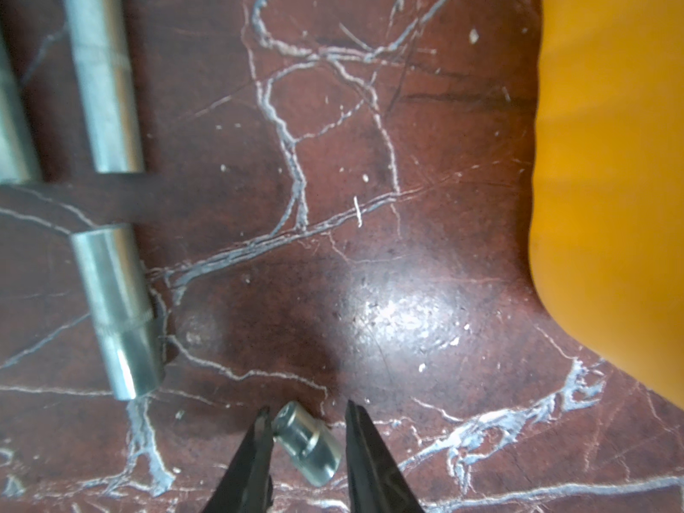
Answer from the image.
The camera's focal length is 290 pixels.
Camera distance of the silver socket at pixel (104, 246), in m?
The silver socket at pixel (104, 246) lies at roughly 0.078 m from the camera.
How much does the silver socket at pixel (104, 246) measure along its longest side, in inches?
The estimate for the length of the silver socket at pixel (104, 246) is 1.9 in.
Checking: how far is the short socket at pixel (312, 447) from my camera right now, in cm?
The range from the camera to the short socket at pixel (312, 447) is 9.8 cm.
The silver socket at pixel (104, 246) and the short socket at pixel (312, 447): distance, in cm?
Going straight from the silver socket at pixel (104, 246) to the short socket at pixel (312, 447) covers 8.8 cm.
